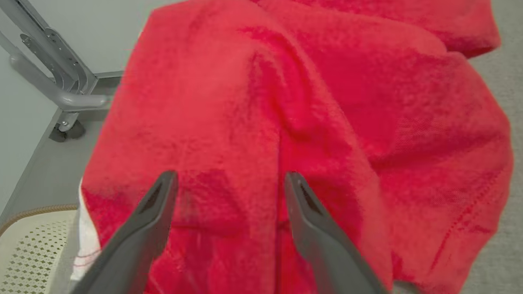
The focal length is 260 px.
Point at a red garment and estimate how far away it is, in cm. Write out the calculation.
Pixel: (281, 115)
Edges: (84, 173), (511, 173)
Span in pixels = 511 - 84 = 427 px
Actual span ≈ 21.4 cm
Distance = focal length · actual span / span in pixels = 260 · 21.4 / 427 = 13.0 cm
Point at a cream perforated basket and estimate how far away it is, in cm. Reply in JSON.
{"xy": [13, 281], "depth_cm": 49.7}
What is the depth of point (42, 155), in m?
0.76
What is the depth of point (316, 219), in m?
0.08
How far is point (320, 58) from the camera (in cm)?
13.6
